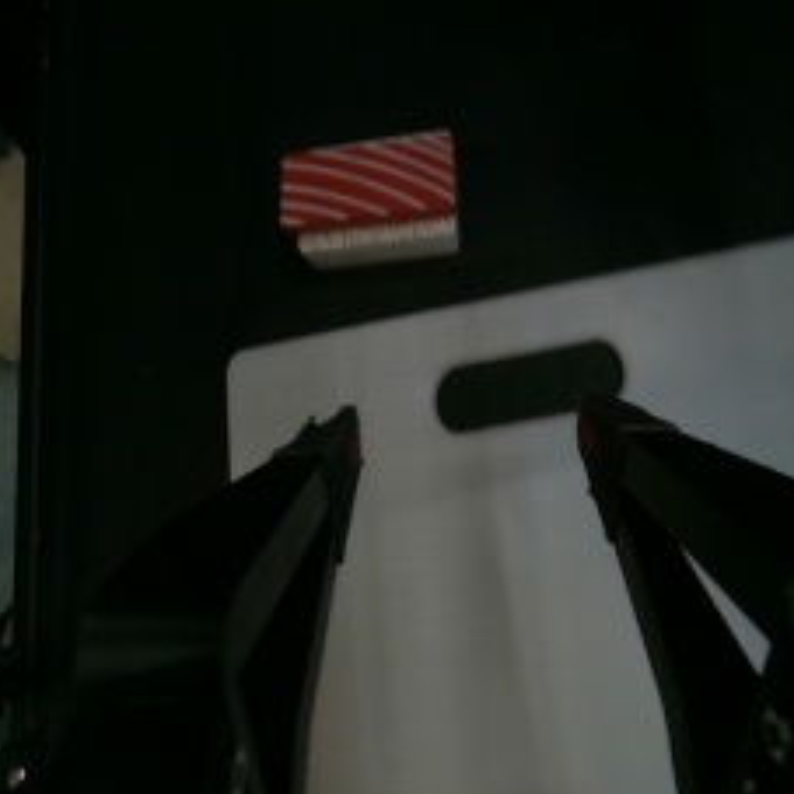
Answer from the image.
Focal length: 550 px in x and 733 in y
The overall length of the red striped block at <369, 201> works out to 0.081 meters.
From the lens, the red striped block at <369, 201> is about 0.246 meters away.
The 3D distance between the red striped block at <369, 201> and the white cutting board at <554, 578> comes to 0.147 meters.
